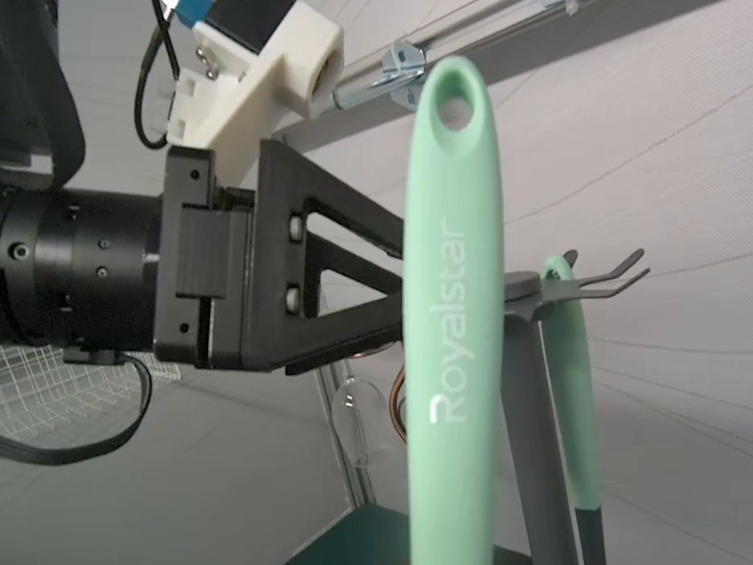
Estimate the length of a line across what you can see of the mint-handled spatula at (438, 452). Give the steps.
Physical span: about 1.1 cm
Edges: (408, 452), (494, 452)
Span in pixels = 494 - 408 = 86 px
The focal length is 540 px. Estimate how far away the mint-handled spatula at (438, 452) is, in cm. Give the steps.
Distance = focal length * physical span / span in pixels = 540 * 1.1 / 86 = 6.9 cm
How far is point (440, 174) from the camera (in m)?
0.068
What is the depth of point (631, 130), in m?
0.496
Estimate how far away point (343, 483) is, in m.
0.912
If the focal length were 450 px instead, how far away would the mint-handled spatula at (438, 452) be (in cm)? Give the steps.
Distance = focal length * physical span / span in pixels = 450 * 1.1 / 86 = 5.8 cm
